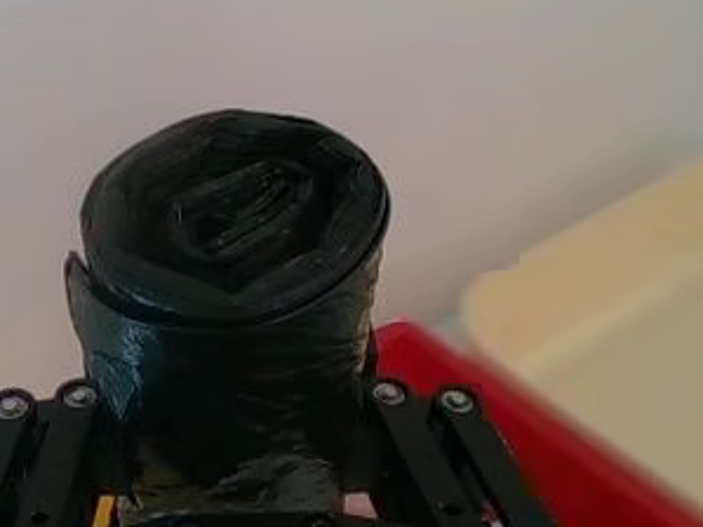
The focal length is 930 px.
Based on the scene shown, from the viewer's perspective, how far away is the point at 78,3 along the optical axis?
375 millimetres

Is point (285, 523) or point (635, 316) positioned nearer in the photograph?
point (285, 523)

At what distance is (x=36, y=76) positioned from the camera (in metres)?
0.377

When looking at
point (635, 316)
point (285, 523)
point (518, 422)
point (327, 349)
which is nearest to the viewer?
point (285, 523)

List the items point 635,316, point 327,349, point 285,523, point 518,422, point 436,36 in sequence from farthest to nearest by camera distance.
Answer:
1. point 635,316
2. point 436,36
3. point 518,422
4. point 327,349
5. point 285,523

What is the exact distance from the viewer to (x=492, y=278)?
1.744ft

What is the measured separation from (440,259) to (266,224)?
442mm

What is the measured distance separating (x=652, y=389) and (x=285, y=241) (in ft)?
1.582

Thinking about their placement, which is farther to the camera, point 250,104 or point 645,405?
point 645,405

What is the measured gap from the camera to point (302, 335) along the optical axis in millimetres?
137

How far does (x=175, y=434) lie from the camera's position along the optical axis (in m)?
0.144

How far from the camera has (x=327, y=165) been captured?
0.148 m

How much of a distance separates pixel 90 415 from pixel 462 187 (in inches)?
17.02

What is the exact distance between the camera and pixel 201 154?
147 millimetres

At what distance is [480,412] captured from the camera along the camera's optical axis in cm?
15.9

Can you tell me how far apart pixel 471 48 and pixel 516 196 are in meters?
0.114

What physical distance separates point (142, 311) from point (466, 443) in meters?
0.057

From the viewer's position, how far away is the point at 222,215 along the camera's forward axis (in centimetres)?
14.2

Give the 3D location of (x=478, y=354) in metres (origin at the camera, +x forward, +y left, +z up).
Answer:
(0.477, -0.062, -0.045)

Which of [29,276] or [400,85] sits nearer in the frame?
[29,276]

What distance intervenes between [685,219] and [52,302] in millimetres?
397

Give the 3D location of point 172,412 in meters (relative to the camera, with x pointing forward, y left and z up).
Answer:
(0.142, 0.028, -0.023)

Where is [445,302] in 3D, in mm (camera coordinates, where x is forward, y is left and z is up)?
(598, -57, -24)
